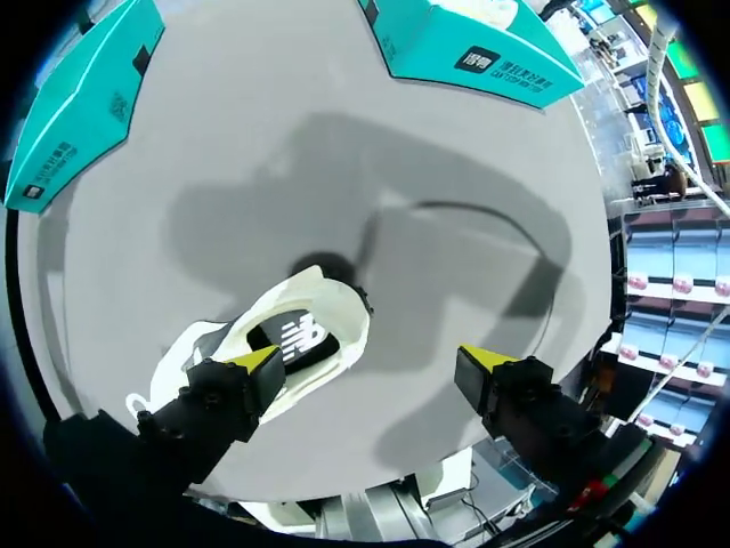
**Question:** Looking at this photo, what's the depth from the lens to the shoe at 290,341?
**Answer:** Maybe 8 in.

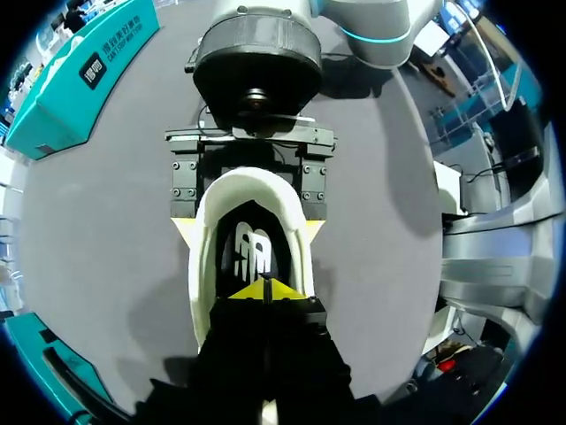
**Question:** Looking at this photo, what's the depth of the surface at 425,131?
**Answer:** Maybe 10 in.

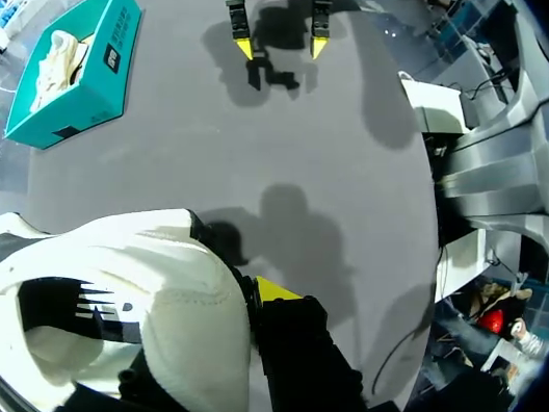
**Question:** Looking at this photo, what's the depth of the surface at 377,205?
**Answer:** Maybe 14 in.

